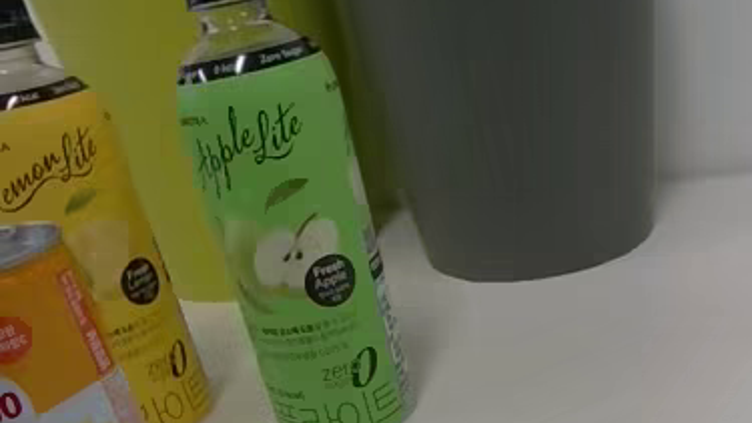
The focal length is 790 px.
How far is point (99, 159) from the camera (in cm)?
33.0
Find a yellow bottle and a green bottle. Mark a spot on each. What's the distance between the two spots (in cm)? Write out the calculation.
Yellow bottle: at (99, 267), depth ≈ 33.7 cm
Green bottle: at (301, 249), depth ≈ 30.3 cm
Difference in the image plane ≈ 9.5 cm
Depth difference = 33.7 - 30.3 = 3.4 cm
Total distance = √(difference in the image plane² + depth difference²) = √(9.5² + 3.4²) = 10.1 cm
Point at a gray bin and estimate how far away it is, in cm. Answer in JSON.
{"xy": [512, 67], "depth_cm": 41.8}
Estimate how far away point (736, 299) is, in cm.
40.7
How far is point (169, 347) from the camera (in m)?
0.37
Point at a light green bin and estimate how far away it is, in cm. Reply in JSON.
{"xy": [121, 57], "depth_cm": 45.9}
